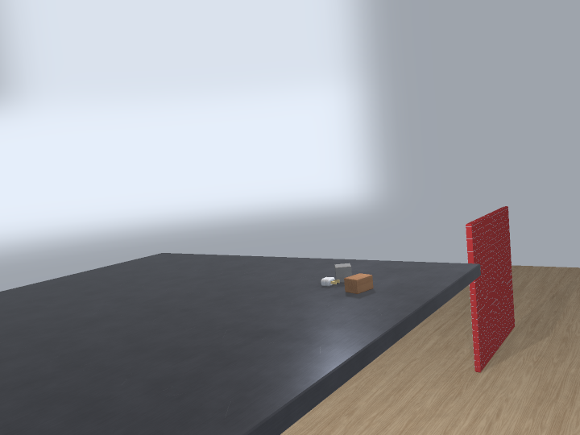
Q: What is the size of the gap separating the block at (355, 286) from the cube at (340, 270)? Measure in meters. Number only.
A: 0.06
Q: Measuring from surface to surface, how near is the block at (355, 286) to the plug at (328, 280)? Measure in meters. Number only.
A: 0.05
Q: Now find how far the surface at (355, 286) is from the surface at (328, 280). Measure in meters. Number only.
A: 0.10
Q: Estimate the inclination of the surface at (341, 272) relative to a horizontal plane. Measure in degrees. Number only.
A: 90
